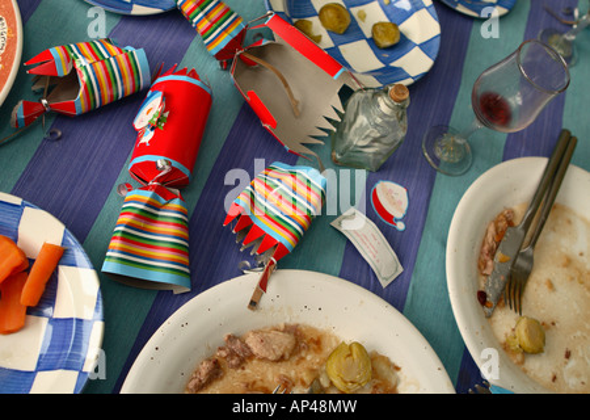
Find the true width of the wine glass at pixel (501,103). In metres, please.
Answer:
Approximately 0.059 metres
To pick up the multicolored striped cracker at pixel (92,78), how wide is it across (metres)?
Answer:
Approximately 0.058 metres
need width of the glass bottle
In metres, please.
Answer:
Approximately 0.059 metres
